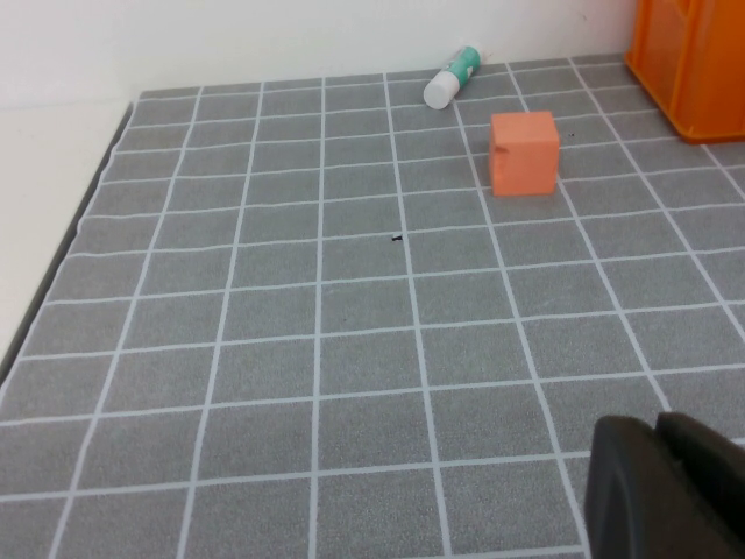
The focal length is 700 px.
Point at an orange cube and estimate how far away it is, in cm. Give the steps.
Position in the image: (524, 140)
Endpoints: (524, 113), (524, 195)
Span in the image = 195 − 113 = 82 px
True span ≈ 4.9 cm
Distance from the camera = focal length × true span ÷ span in the image = 700 × 4.9 ÷ 82 = 41.8 cm
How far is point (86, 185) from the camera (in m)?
0.493
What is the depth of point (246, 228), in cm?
43.0
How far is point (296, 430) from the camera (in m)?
0.305
